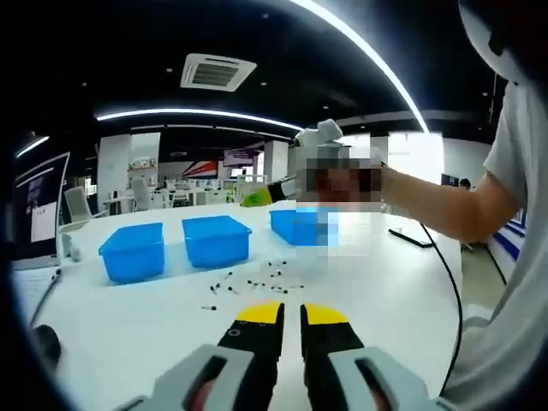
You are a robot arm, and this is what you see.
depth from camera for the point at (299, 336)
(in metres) 0.15 metres.
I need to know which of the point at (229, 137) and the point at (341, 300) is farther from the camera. The point at (229, 137).
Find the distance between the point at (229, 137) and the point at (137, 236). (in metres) 5.29 metres.
